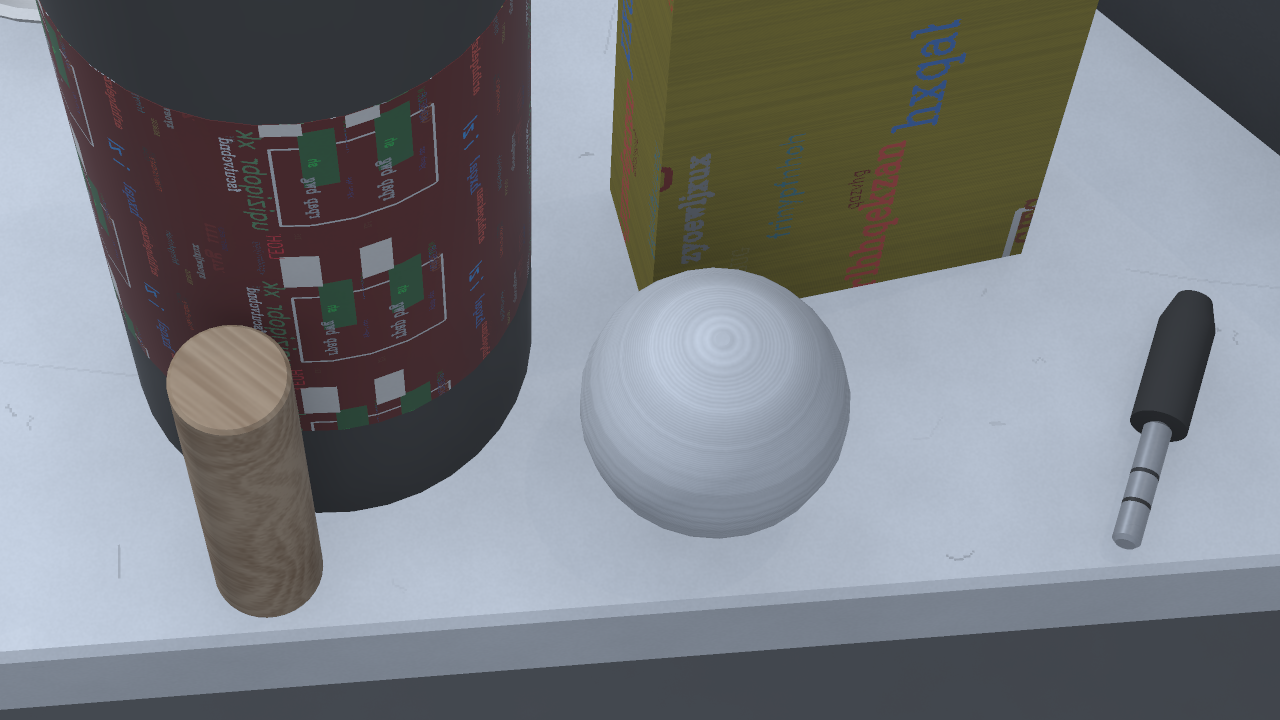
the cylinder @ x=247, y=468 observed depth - 52.8 cm.
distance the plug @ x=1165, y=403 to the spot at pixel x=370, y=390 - 17.6 cm.
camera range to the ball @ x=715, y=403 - 56.0 cm.
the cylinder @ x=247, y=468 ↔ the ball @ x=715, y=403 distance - 9.5 cm.
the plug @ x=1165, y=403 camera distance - 60.9 cm.
